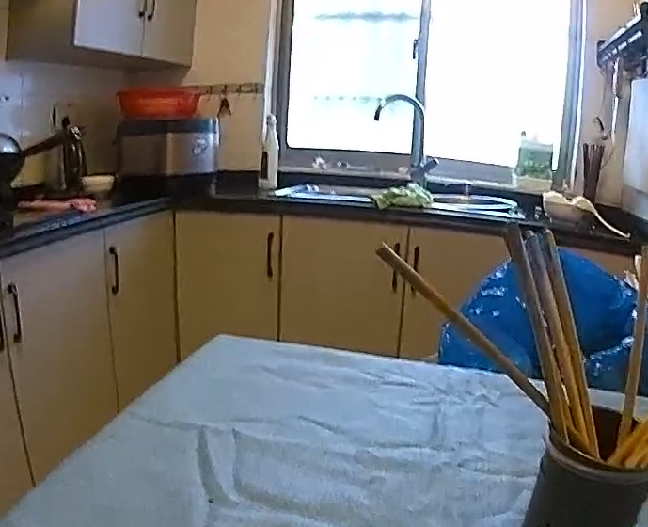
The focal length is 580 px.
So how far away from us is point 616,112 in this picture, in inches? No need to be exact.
~67 in

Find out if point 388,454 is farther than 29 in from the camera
no

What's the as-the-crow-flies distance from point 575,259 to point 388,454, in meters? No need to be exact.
~0.58 m

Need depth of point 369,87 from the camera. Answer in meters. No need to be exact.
~2.23 m

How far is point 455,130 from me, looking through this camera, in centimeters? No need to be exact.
~214 cm

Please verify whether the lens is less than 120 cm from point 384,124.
no

